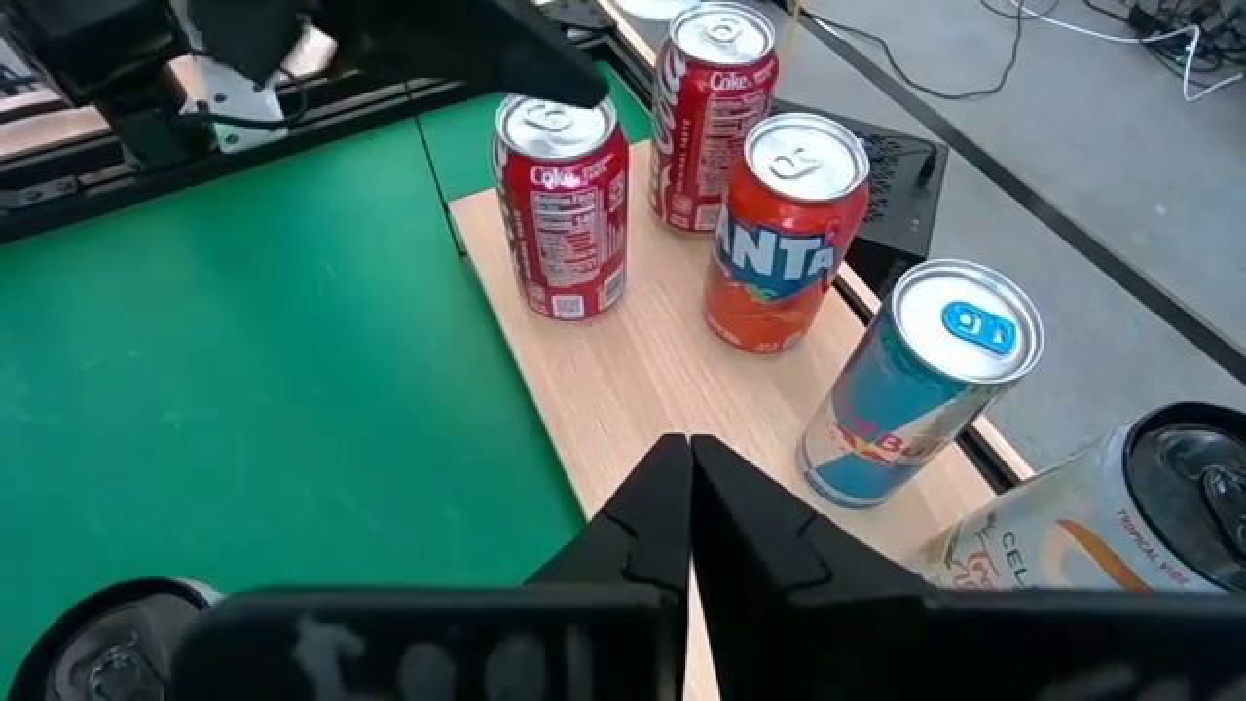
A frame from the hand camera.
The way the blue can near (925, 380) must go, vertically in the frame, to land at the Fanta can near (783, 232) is up.
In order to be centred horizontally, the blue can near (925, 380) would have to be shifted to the left.
